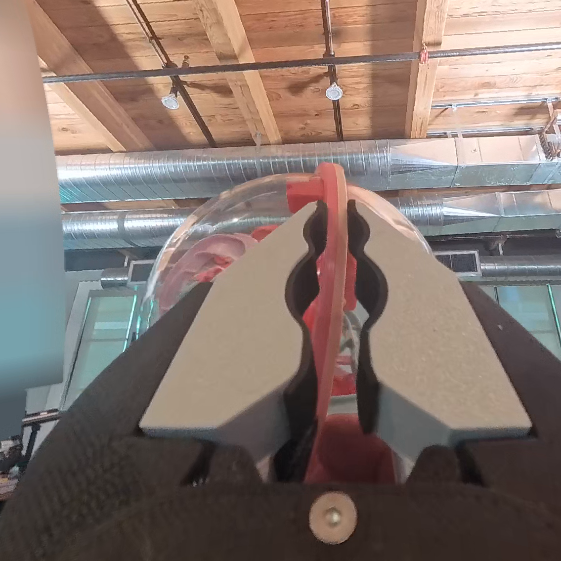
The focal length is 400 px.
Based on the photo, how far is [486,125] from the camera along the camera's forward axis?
10.474 ft

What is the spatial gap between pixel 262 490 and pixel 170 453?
1.7 cm

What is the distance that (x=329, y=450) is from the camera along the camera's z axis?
0.140m

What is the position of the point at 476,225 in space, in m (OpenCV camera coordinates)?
(1.875, -0.531, 3.505)

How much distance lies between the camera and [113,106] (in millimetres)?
3400

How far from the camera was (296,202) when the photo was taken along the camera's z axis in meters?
0.153

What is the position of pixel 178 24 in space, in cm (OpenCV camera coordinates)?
(-66.3, -172.8, 263.9)

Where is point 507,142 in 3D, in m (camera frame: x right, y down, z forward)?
(1.785, -1.083, 2.785)

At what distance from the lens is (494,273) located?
4582 millimetres

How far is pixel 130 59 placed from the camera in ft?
9.830

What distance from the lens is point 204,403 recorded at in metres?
0.072

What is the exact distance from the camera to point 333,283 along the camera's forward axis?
0.426 ft

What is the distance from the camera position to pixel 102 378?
7.9cm
